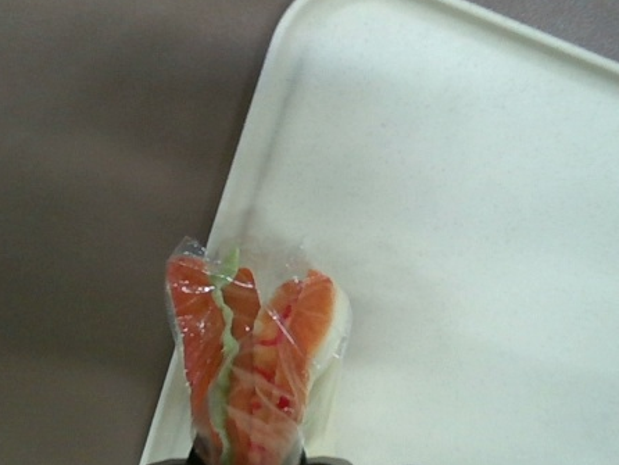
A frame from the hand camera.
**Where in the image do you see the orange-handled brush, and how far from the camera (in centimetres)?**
Can't see any orange-handled brush.

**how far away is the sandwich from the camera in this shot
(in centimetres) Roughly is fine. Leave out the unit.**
15

